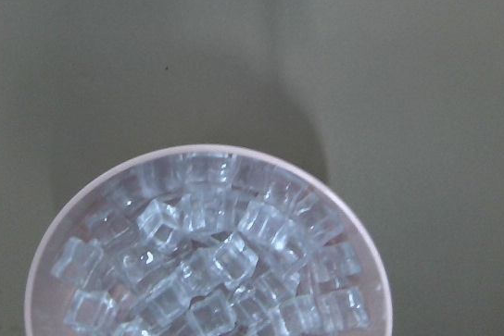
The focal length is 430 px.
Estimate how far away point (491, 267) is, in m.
0.33
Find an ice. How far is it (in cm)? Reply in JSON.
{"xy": [91, 313], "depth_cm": 26.7}
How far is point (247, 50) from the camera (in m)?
0.31
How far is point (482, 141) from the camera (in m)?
0.32
